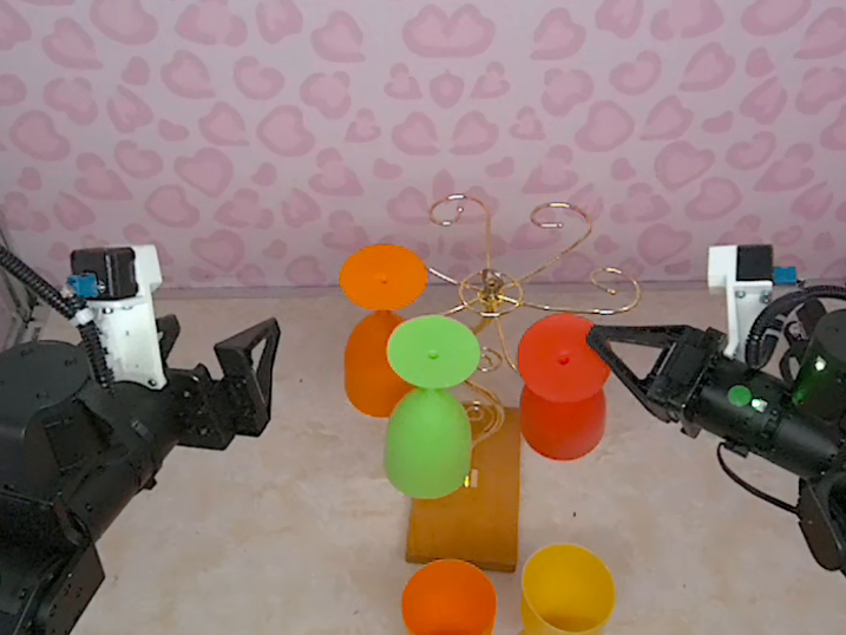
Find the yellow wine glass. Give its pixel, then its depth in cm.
(566, 599), 83.5 cm
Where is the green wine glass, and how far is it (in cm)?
(431, 431), 76.2 cm
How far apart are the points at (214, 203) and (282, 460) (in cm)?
35.4
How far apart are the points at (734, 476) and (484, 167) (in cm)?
59.9
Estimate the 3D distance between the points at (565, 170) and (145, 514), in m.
0.66
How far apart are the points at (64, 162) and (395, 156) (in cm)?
41.3
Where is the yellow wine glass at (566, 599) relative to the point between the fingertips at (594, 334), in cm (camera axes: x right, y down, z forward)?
0.3, 24.5, 13.1
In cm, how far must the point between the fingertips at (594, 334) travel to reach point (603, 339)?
1.1
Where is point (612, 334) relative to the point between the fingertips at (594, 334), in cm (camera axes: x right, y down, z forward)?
1.2, 0.0, -1.1
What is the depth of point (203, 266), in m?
1.24
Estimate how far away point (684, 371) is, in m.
0.66
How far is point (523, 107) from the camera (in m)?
1.05
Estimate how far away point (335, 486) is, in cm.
103.6
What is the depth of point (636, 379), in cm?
66.5
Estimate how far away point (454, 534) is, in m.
0.97
